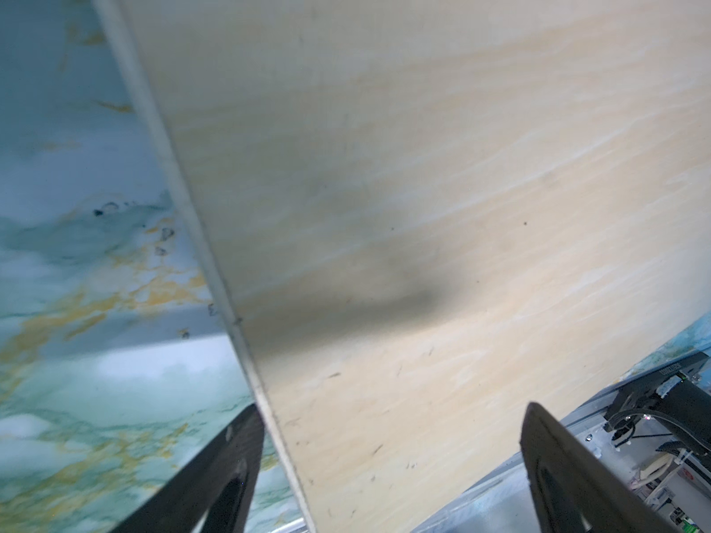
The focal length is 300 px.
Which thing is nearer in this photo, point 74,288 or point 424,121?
point 424,121

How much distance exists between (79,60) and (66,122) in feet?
0.047

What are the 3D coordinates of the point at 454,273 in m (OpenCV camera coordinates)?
(0.037, 0.002, 0.107)

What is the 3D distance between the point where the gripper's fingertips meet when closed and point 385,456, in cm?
6.6

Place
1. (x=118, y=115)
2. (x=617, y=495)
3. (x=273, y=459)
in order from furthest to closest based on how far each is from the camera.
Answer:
(x=273, y=459)
(x=118, y=115)
(x=617, y=495)

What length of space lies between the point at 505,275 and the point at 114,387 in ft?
0.487

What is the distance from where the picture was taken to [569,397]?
212mm

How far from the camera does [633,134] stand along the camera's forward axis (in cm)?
10.1

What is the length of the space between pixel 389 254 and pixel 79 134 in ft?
0.278

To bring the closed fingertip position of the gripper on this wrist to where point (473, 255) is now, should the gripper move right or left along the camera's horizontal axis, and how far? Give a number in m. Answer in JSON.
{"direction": "right", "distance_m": 0.032}

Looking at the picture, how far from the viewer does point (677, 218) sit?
0.148 metres

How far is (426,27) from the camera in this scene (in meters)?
0.066

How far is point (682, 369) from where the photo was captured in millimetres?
345

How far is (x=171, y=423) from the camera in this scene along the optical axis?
0.432ft

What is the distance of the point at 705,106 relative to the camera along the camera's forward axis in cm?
10.9

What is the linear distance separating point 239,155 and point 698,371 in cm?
65.1

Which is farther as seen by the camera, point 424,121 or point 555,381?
point 555,381

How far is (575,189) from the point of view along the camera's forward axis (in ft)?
0.342

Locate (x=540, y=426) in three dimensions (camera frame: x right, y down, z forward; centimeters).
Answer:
(5.3, 4.2, 8.1)

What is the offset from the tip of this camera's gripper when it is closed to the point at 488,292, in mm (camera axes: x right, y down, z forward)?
(43, -36, 20)

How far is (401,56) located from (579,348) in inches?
7.78

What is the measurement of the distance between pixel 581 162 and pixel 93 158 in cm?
15.0

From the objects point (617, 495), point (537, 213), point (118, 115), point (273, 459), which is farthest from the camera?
point (273, 459)

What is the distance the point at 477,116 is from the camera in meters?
0.080

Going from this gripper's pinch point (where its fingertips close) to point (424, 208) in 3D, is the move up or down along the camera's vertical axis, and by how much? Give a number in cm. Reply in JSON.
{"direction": "up", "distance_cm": 6.3}

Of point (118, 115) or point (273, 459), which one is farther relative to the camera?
point (273, 459)

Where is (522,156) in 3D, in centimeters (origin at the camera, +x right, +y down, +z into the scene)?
(5.4, -3.4, 9.0)
